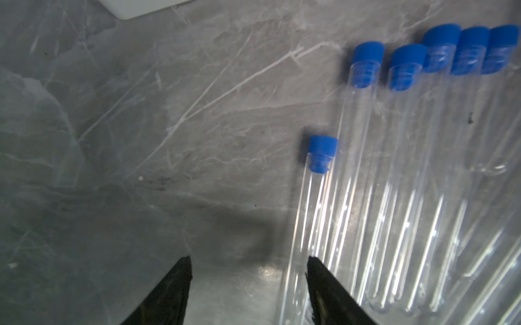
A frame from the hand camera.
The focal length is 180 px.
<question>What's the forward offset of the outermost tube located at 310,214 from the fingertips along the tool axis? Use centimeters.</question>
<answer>Something like 2.9 centimeters.</answer>
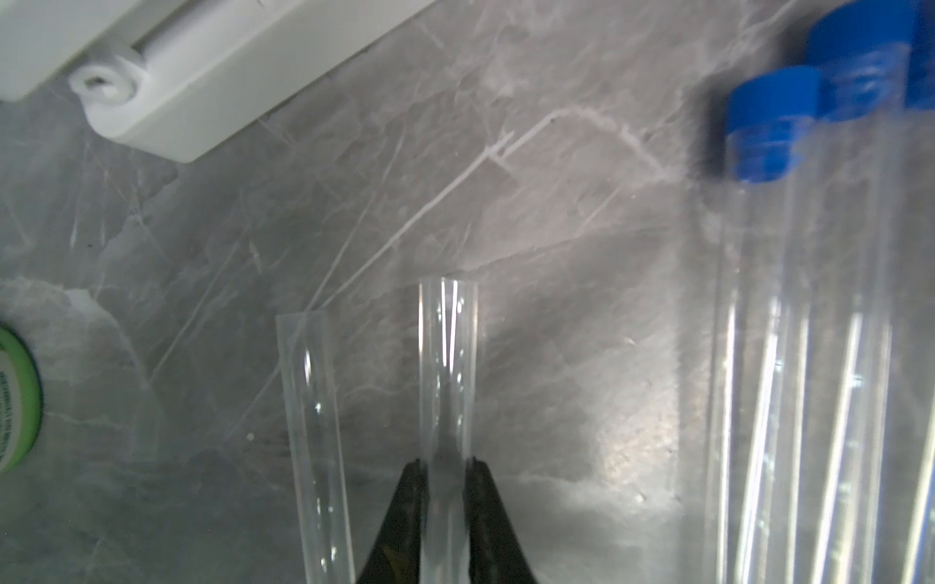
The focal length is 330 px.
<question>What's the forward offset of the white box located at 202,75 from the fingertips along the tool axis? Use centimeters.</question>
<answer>Something like 4.6 centimeters.</answer>
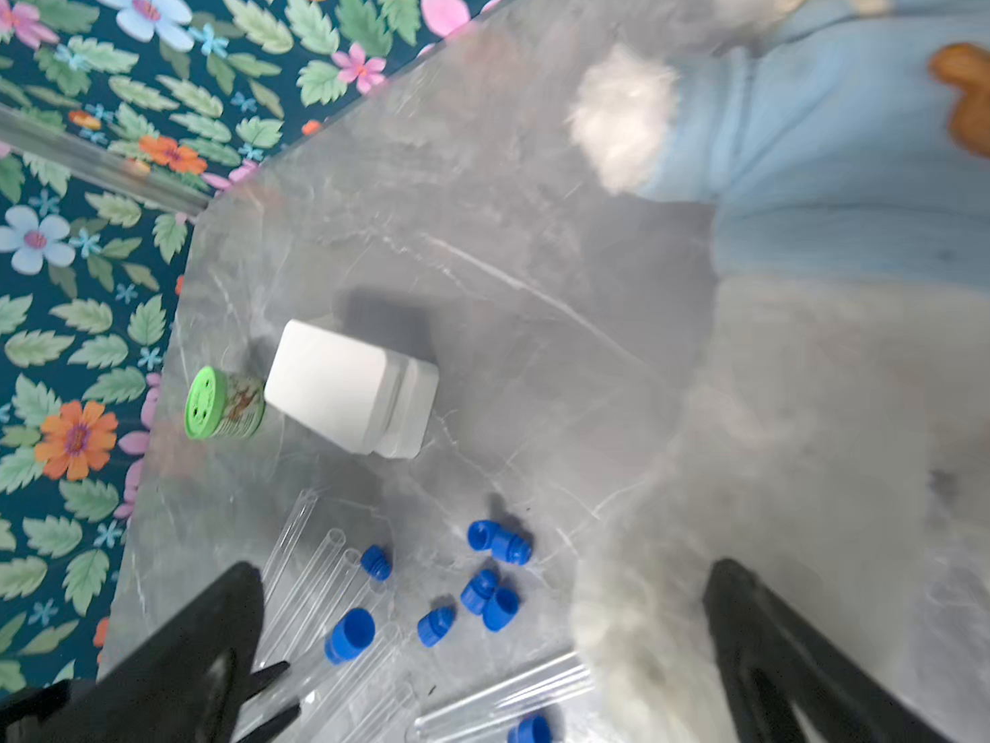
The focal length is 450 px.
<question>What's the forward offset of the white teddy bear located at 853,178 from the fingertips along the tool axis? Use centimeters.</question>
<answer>Something like 8.1 centimeters.</answer>
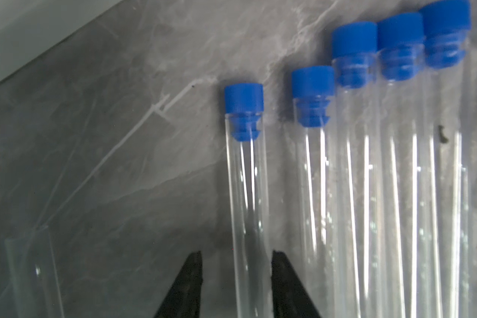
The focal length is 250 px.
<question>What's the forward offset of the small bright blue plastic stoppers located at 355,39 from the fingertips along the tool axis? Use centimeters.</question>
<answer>Something like 3.0 centimeters.</answer>
